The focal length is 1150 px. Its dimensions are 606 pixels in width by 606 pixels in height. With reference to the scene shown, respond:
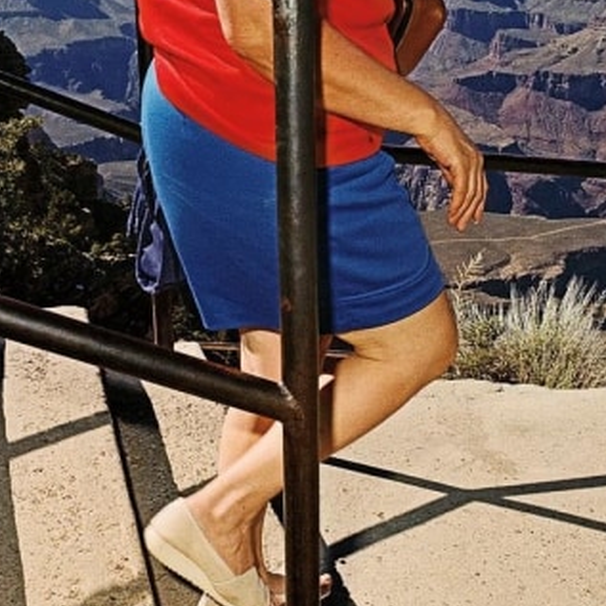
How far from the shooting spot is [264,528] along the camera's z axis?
7.28ft

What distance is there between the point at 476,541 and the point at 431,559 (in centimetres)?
12

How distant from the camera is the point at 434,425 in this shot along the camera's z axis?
2.71 metres

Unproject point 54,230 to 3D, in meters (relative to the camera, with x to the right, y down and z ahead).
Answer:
(-3.27, -0.96, 15.07)

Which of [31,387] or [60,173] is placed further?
[60,173]

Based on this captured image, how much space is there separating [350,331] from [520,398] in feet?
4.45

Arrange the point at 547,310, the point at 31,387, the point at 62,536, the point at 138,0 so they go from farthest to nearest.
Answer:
the point at 547,310
the point at 31,387
the point at 62,536
the point at 138,0

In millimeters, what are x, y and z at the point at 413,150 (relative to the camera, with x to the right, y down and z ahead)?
(216, -298, 2234)

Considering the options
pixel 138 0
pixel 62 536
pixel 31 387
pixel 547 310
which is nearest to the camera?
pixel 138 0

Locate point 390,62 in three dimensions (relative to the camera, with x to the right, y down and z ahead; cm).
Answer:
(12, -34, 160)

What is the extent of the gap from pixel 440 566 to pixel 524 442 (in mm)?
568

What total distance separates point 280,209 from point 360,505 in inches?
50.3

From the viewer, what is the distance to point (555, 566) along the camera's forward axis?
220 cm

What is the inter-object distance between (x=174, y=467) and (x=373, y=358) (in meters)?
0.79

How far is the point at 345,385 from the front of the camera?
5.62ft

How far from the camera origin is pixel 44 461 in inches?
86.2

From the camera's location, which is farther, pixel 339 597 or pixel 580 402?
pixel 580 402

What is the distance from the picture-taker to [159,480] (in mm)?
2309

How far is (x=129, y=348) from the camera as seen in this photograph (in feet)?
4.02

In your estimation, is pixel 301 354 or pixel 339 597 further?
pixel 339 597

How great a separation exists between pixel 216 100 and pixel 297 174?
1.14 feet

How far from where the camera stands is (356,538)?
2.26m

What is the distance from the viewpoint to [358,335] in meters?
1.65
